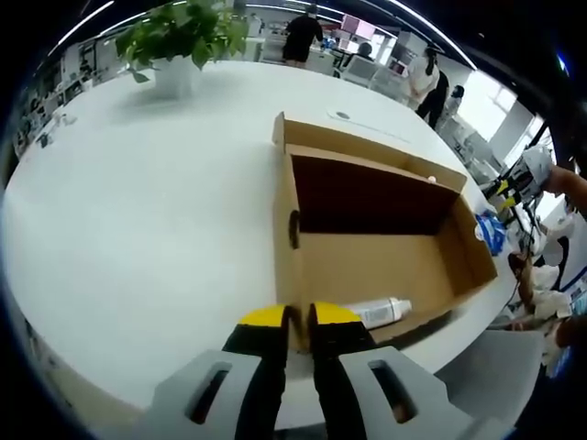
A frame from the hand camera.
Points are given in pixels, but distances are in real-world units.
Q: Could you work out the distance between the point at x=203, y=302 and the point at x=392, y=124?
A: approx 0.731 metres
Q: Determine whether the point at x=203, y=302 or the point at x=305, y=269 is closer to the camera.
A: Should be the point at x=203, y=302.
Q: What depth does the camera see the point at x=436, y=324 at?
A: Maybe 0.192 metres.
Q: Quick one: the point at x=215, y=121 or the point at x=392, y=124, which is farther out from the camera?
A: The point at x=392, y=124.
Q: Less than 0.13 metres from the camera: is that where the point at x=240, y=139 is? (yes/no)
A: no
